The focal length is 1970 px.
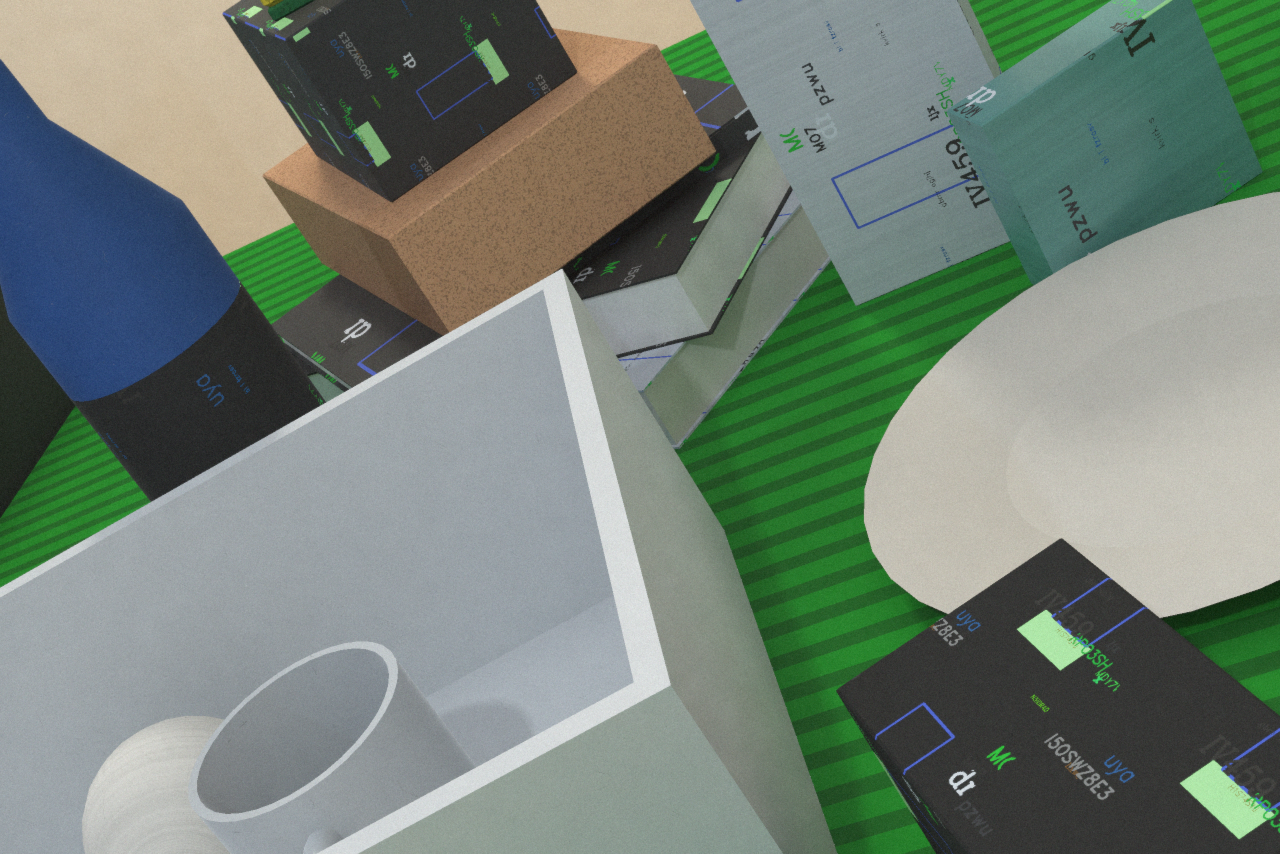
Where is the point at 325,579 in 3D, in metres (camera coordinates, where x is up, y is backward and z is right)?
(-0.054, -0.702, -0.112)

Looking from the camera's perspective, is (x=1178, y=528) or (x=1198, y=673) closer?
(x=1198, y=673)

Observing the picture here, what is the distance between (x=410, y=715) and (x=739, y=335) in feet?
1.007

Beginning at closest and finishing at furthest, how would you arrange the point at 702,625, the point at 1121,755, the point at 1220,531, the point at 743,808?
the point at 1121,755, the point at 743,808, the point at 702,625, the point at 1220,531

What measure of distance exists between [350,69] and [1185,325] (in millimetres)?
336

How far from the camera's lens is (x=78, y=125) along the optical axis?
3288 millimetres

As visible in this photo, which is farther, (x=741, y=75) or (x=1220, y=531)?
(x=741, y=75)

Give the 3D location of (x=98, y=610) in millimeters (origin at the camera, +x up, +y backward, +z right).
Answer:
(-65, -696, -191)

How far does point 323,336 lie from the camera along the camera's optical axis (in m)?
0.879

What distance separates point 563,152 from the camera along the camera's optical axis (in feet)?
2.591

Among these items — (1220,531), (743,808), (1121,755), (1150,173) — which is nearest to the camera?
(1121,755)

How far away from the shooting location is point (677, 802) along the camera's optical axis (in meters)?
0.453

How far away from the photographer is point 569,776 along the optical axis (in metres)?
0.446

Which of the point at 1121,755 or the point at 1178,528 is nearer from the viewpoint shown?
the point at 1121,755

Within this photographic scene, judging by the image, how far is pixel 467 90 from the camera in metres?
0.799

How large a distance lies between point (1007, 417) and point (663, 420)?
0.529ft

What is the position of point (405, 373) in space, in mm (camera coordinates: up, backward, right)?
(18, -672, -80)

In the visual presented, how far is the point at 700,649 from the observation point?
1.675 ft

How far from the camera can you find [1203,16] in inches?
34.22

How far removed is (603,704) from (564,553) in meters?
0.265

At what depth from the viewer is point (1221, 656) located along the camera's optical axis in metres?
0.539

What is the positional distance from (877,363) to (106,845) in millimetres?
335

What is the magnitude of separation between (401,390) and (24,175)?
15.3 cm
